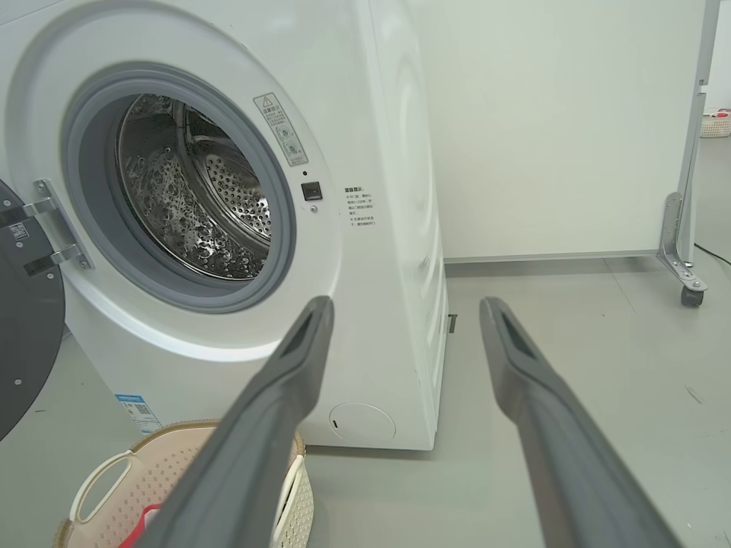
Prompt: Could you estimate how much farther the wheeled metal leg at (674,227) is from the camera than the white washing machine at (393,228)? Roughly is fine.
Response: 48 centimeters

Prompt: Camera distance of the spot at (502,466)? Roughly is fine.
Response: 57 centimeters

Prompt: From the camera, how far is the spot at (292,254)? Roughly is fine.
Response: 49 centimeters

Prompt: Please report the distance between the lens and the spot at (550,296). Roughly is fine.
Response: 98 centimeters

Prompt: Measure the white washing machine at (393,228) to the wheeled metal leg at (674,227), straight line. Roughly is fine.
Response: 90 centimeters

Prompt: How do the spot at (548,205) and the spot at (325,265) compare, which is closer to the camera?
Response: the spot at (325,265)

